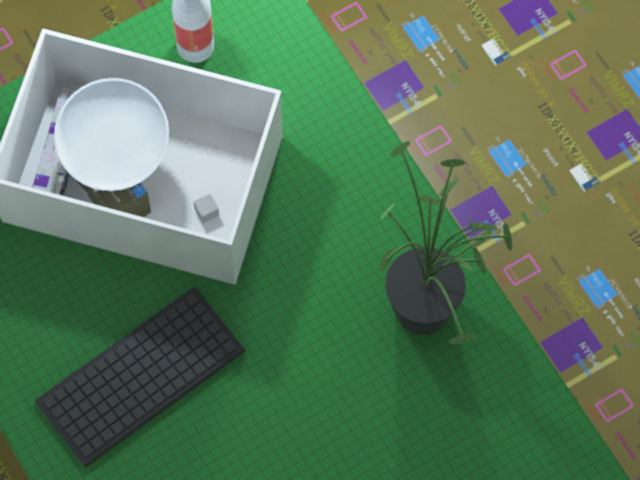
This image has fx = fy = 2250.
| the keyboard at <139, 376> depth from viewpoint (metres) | 3.41 |
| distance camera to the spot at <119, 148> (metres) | 3.46 |
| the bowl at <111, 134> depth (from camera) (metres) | 3.46 |
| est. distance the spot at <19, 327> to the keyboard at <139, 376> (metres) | 0.21 |
